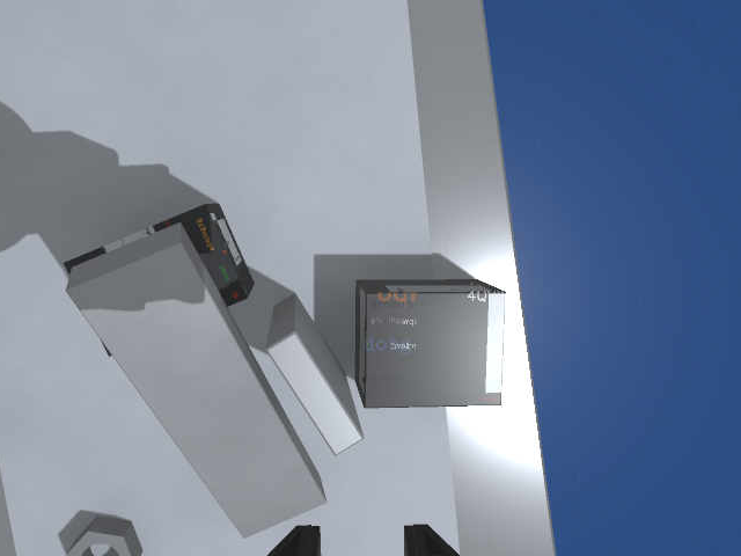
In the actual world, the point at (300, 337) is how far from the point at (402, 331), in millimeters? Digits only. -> 71
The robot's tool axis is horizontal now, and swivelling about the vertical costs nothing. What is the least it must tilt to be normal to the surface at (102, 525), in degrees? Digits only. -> 0
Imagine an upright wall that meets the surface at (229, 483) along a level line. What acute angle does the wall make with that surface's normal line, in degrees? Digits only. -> 25
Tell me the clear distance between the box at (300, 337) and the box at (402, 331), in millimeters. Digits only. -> 6
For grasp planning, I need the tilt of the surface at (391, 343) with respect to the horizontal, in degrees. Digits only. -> 0
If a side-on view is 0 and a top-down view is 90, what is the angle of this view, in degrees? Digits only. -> 80
